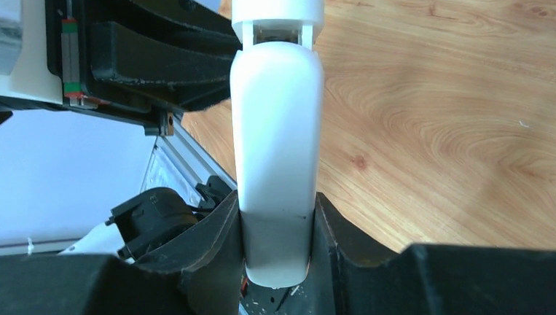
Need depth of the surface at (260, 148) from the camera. ~4.2 inches
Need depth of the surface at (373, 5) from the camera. ~11.9 inches
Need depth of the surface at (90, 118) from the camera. ~20.6 inches
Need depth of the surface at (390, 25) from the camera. ~11.3 inches
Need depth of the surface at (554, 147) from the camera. ~7.9 inches
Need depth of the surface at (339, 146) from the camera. ~12.5 inches
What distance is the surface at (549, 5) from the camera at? ~8.2 inches
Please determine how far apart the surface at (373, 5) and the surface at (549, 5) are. ~5.4 inches
